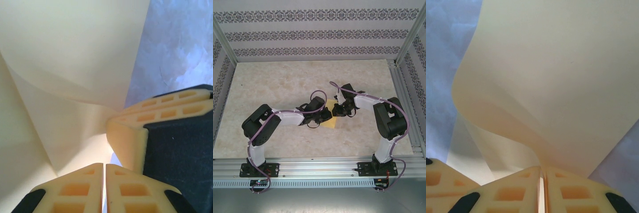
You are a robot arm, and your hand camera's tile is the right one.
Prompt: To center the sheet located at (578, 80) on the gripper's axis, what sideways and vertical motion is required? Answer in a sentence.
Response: 2 cm to the right and 5 cm up should do it.

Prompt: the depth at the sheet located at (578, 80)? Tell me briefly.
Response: 8 cm or so.

